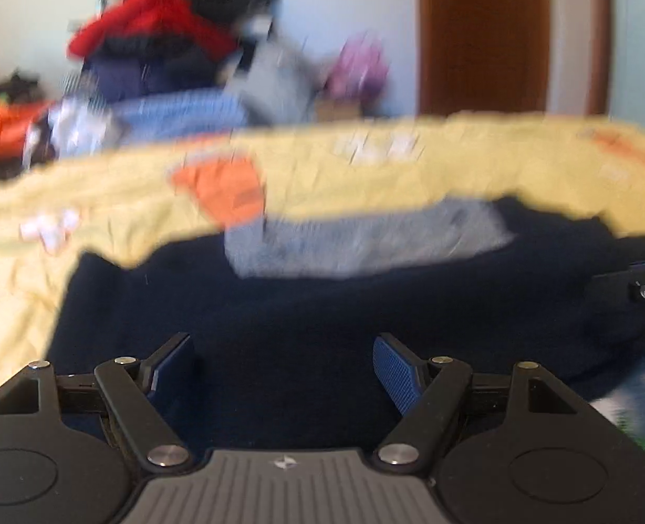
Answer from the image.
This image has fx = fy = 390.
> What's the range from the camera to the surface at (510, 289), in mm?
193mm.
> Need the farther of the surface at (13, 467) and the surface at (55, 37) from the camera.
The surface at (55, 37).
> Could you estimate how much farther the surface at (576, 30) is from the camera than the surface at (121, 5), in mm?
553mm.
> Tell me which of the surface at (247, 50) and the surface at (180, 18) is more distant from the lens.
The surface at (247, 50).
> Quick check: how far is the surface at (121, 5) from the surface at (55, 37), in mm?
1052mm.
